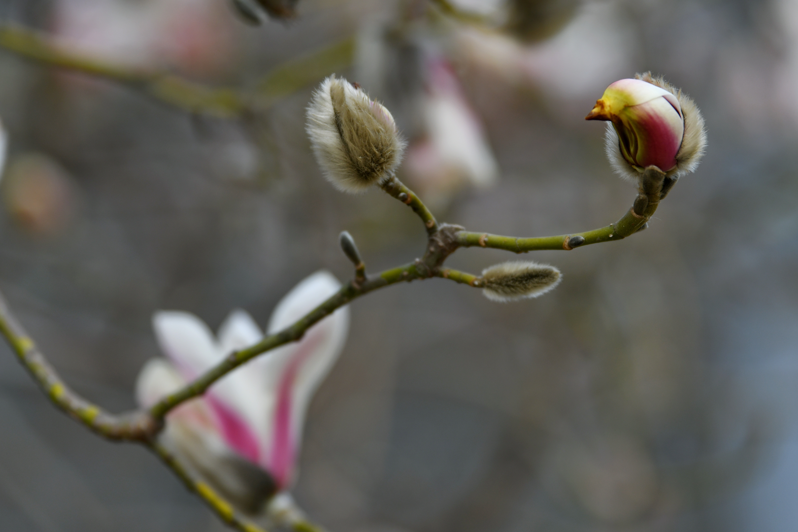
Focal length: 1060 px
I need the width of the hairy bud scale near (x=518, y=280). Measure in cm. 0.9cm or so.
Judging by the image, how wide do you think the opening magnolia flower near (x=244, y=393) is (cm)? That'd be about 5.4cm.
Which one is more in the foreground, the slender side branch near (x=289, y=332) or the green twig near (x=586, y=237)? The green twig.
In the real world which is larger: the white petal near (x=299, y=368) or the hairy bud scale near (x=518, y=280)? Probably the white petal.
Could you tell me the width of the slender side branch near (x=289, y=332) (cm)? My estimate is 0.4cm.
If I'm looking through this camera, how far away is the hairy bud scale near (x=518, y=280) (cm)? 24.7cm from the camera.
